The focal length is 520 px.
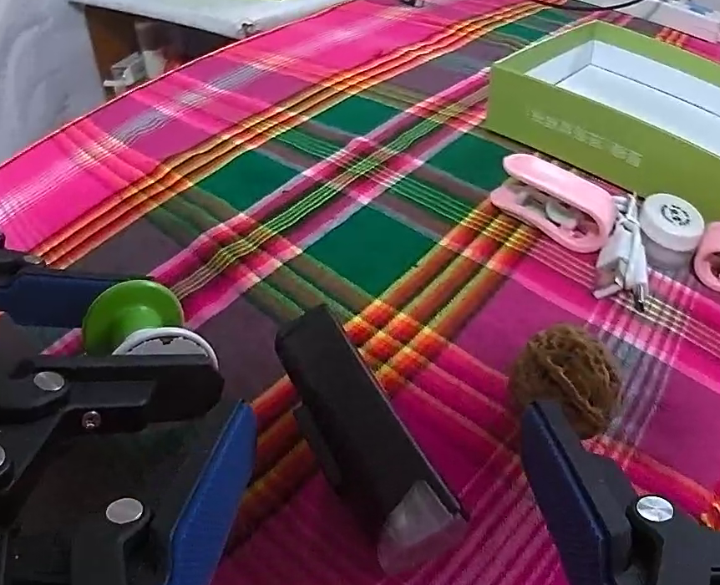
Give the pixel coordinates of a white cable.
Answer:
(624, 259)

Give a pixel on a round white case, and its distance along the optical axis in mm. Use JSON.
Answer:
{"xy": [671, 219], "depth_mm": 164}

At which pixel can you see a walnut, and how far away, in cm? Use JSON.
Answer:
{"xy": [566, 378], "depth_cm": 11.7}

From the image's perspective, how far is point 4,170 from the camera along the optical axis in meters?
0.259

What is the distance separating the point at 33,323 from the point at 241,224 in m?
0.093

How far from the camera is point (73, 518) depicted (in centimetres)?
11.8

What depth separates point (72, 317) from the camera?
14.6 centimetres

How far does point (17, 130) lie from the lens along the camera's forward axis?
85.0cm

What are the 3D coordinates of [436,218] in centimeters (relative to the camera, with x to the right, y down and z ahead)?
(3.0, -2.9, 19.9)

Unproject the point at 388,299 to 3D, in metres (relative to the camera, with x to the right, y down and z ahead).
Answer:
(0.009, 0.002, 0.170)

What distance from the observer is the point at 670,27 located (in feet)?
1.331

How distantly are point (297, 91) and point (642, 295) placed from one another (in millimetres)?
222

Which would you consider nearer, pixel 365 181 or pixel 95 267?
pixel 95 267

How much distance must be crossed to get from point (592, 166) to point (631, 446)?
0.132 metres

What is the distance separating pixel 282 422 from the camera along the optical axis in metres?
0.140

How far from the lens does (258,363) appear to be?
15.5 cm

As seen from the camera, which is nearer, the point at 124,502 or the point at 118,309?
the point at 124,502

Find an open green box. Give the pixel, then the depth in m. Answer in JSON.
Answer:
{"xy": [679, 152], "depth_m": 0.172}

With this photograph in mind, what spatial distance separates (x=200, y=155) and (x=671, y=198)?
217 mm

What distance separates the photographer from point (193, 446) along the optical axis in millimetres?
94

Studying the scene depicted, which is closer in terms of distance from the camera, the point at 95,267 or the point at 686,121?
the point at 95,267
